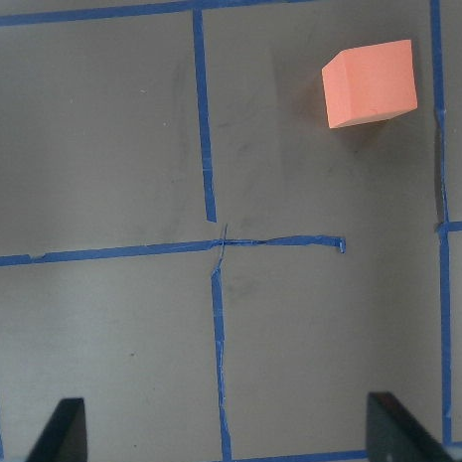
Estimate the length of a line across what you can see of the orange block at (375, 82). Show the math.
Real size ≈ 7.9 cm
Edge pixels: (325, 91), (413, 76)
Apparent size = √((413 - 325)² + (91 - 76)²) = 89 px
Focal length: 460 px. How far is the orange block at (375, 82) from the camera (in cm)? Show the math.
Depth = focal length × real size / apparent size = 460 × 7.9 / 89 = 40.8 cm
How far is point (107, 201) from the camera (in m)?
0.472
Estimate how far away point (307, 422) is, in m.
0.493
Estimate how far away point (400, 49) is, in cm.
40.2
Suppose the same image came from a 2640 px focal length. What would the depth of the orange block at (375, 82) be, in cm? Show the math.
Depth = focal length × real size / apparent size = 2640 × 7.9 / 89 = 234.3 cm
